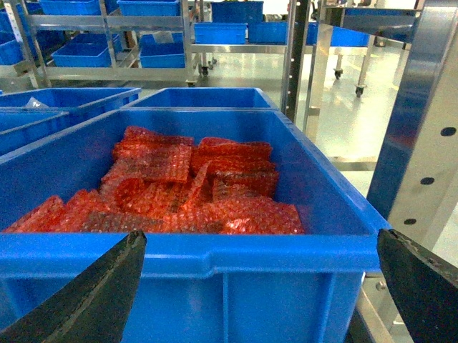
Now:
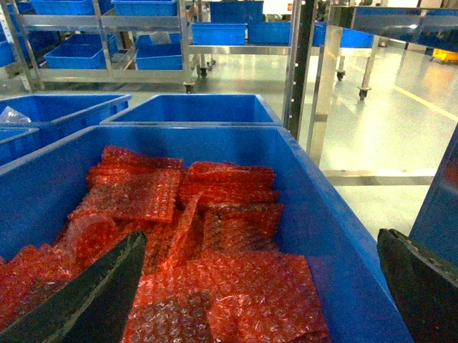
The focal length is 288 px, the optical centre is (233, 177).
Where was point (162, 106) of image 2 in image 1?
[169, 98]
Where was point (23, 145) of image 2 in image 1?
[57, 124]
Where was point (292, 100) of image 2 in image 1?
[288, 92]
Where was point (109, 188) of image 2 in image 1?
[132, 159]
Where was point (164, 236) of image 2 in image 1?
[181, 194]
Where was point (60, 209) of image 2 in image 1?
[93, 174]
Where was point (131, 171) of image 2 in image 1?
[150, 146]
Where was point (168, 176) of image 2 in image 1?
[182, 149]
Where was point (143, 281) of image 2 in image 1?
[168, 217]
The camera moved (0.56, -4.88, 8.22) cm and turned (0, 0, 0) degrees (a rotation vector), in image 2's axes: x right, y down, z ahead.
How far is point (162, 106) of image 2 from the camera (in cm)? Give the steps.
In image 1: (169, 98)
Lens distortion: small
Corrected for the turn = (169, 98) rotated by (0, 0, 0) degrees = (169, 98)
Disparity in y = 98 − 106 = -8 px, too small to triangulate
Estimated depth ≈ 95.7 cm
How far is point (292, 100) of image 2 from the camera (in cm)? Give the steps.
In image 1: (288, 92)
Lens distortion: small
Corrected for the turn = (288, 92) rotated by (0, 0, 0) degrees = (288, 92)
Disparity in y = 92 − 100 = -8 px, too small to triangulate
Estimated depth ≈ 79.1 cm
